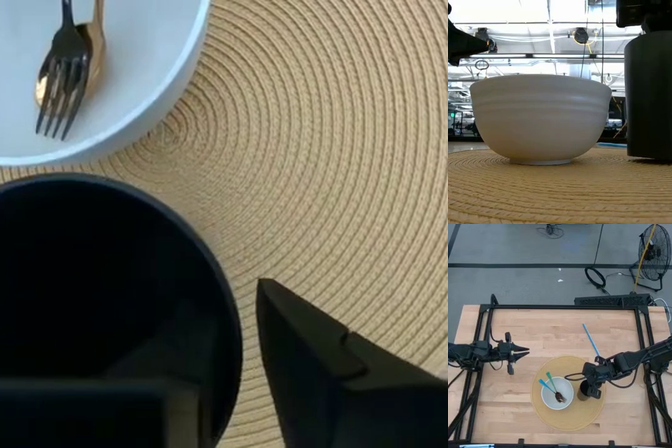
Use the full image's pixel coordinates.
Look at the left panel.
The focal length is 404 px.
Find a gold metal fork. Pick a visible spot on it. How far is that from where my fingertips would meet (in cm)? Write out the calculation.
Where the fingertips would meet: pixel (236, 295), depth ~ 10.9 cm
Gold metal fork: pixel (60, 82), depth ~ 21.2 cm
Forward = object depth - fingertip depth = 21.2 - 10.9 = 10.3 cm
Right of the fingertips ~ -8.3 cm
Down from the fingertips ~ -9.4 cm
Total distance = sqrt(forward**2 + right**2 + down**2) = sqrt(10.3**2 + (-8.3)**2 + (-9.4)**2) = 16.2 cm
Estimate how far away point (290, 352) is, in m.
0.077
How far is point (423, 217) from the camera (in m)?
0.196
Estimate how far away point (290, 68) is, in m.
0.211
